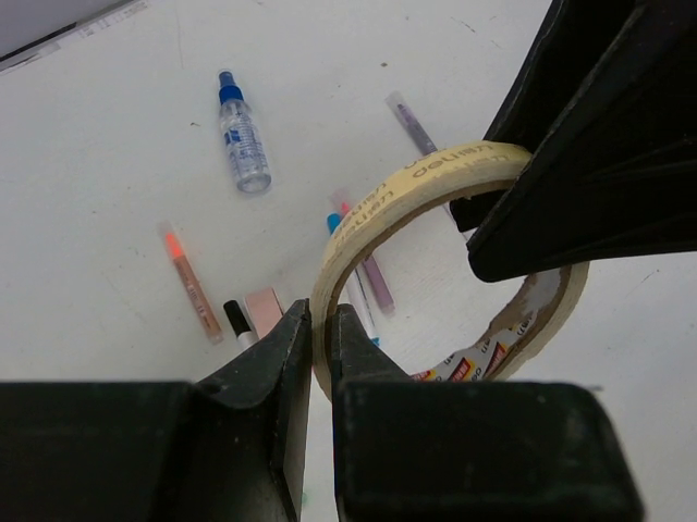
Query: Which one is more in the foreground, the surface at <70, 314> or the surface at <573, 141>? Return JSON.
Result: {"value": "surface at <573, 141>"}
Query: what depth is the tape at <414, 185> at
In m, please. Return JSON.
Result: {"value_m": 0.110}
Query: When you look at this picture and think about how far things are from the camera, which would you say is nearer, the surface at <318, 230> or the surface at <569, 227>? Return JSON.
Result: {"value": "surface at <569, 227>"}
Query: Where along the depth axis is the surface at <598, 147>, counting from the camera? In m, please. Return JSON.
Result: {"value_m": 0.091}
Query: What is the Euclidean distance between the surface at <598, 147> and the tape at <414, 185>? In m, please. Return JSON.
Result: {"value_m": 0.041}
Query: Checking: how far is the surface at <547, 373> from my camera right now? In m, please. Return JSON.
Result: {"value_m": 0.346}
